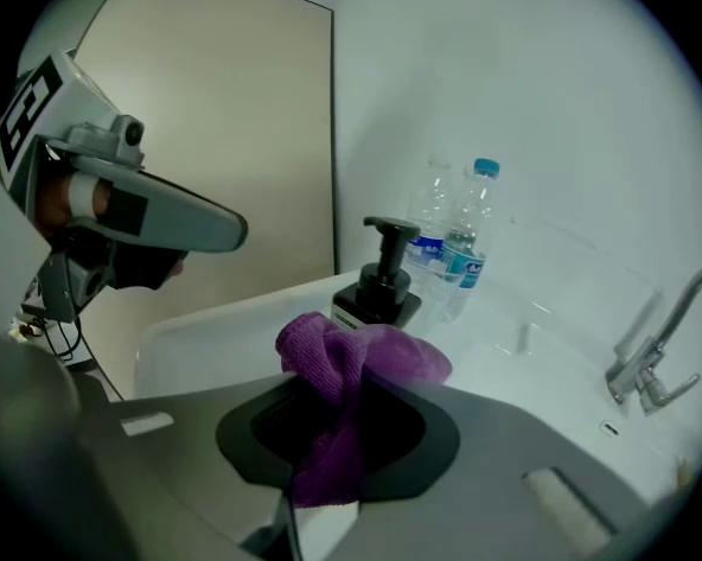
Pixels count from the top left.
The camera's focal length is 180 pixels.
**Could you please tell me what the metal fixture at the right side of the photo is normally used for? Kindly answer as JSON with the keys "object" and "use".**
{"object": "faucet", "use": "supplying and controlling the flow of water into a sink"}

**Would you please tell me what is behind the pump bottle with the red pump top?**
The pump top is black, not red.

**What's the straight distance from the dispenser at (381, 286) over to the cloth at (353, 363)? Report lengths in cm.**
7.3

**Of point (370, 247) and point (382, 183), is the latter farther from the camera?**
no

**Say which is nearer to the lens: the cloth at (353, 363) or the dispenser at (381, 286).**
cloth

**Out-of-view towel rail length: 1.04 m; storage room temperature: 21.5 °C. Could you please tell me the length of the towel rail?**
The towel rail is 1.04 m long.

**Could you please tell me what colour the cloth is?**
The cloth is purple.

